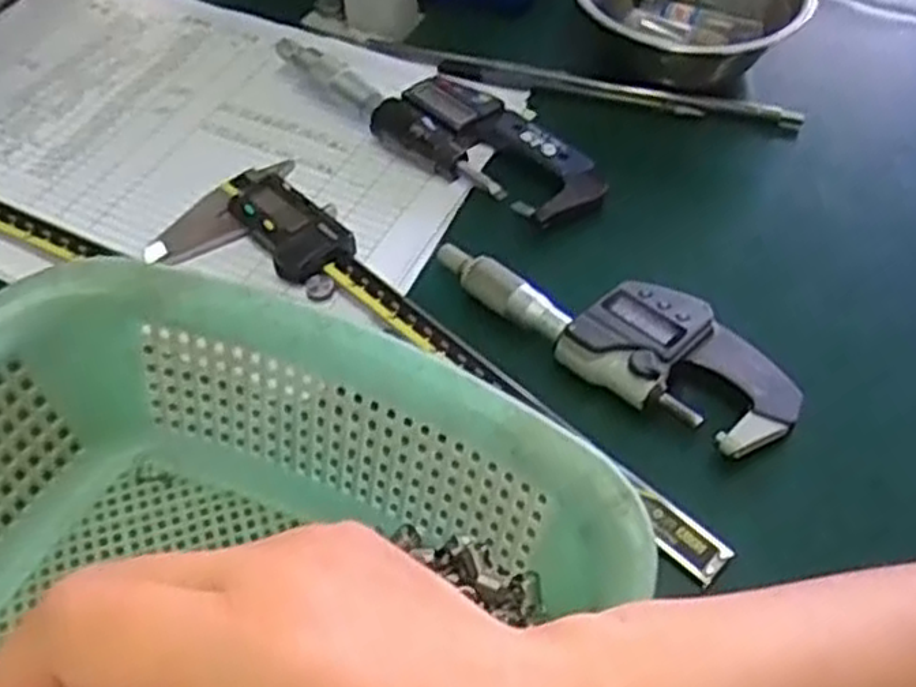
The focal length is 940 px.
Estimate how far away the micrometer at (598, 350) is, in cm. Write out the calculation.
Endpoints: (447, 242), (792, 429)
True size ≈ 16.3 cm
Apparent size = √((792 - 447)² + (429 - 242)²) = 392 px
Distance = focal length · true size / apparent size = 940 · 16.3 / 392 = 39.1 cm
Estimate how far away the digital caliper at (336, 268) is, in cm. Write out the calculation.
Endpoints: (172, 223), (735, 554)
True size ≈ 26.5 cm
Apparent size = √((735 - 172)² + (554 - 223)²) = 653 px
Distance = focal length · true size / apparent size = 940 · 26.5 / 653 = 38.1 cm
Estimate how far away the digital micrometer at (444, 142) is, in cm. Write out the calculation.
Endpoints: (281, 39), (601, 204)
True size ≈ 18.0 cm
Apparent size = √((601 - 281)² + (204 - 39)²) = 360 px
Distance = focal length · true size / apparent size = 940 · 18.0 / 360 = 47.0 cm
